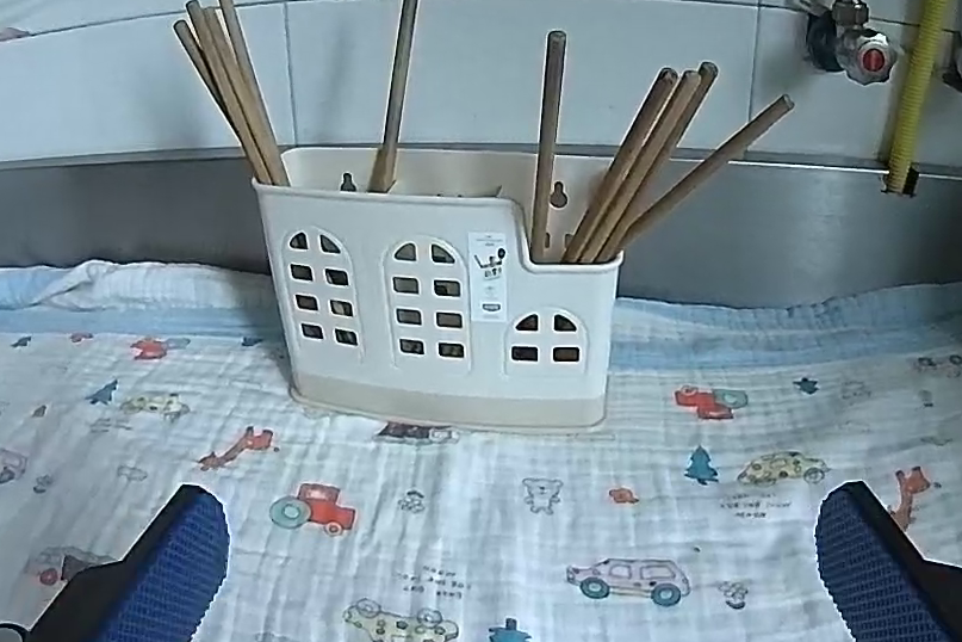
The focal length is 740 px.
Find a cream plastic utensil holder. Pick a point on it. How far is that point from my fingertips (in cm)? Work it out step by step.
Where the fingertips would meet: pixel (523, 488), depth ≈ 12.9 cm
Cream plastic utensil holder: pixel (422, 310), depth ≈ 38.5 cm
Forward = object depth - fingertip depth = 38.5 - 12.9 = 25.6 cm
Right of the fingertips ≈ -5.1 cm
Down from the fingertips ≈ -2.3 cm
Distance = √(forward² + right² + down²) = √(25.6² + (-5.1)² + (-2.3)²) = 26.2 cm
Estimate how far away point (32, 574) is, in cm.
29.5
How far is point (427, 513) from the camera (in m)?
0.35
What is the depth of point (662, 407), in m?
0.43
